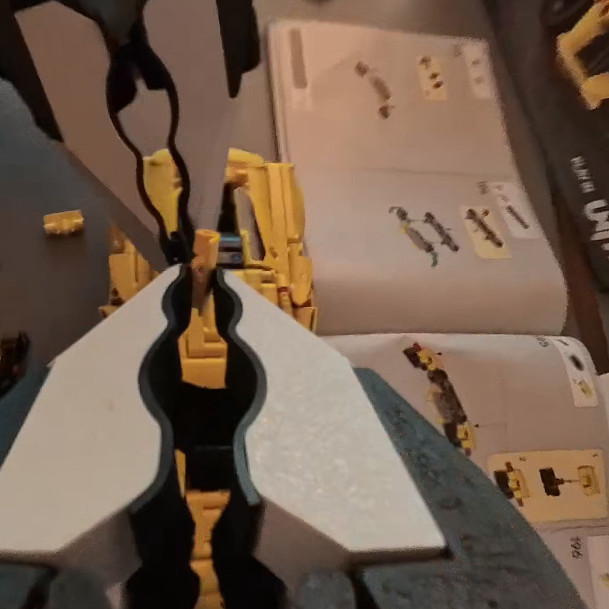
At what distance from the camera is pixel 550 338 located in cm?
36.8

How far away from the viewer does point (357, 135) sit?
392 millimetres

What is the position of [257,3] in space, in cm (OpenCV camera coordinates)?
(-4.5, -24.6, 40.9)

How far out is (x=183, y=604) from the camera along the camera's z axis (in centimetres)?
22.7

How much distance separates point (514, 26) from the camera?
462mm

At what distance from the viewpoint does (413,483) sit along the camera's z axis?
0.076m

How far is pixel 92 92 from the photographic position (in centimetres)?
15.2

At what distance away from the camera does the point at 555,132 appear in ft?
1.439

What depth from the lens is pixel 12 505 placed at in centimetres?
6.1

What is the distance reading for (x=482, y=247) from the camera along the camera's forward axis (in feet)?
1.247
